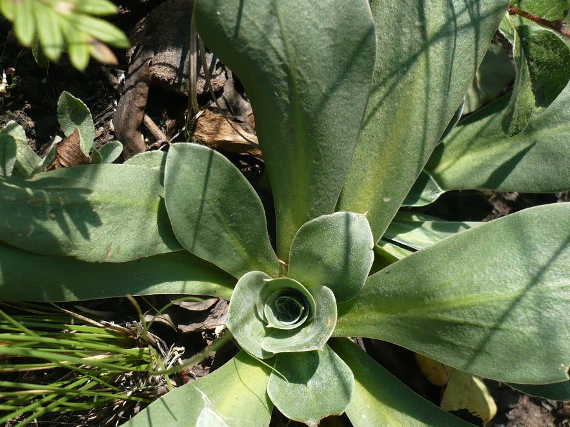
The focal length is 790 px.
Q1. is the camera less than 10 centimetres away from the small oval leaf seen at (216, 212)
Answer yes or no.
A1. No.

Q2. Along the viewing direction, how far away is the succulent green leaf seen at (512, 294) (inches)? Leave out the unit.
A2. 6.4

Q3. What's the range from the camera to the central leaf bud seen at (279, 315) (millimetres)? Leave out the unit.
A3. 182

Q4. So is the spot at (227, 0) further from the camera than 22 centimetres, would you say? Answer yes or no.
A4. No.

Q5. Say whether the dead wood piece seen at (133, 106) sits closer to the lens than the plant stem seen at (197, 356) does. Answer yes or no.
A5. No.

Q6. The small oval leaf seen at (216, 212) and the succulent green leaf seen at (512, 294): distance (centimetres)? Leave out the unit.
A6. 6.4

